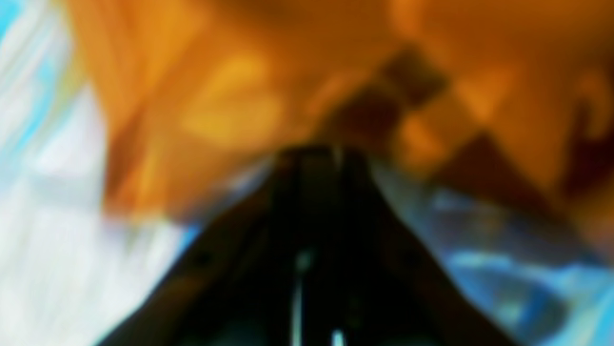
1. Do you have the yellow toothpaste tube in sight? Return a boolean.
false
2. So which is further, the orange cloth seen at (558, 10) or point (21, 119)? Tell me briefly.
point (21, 119)
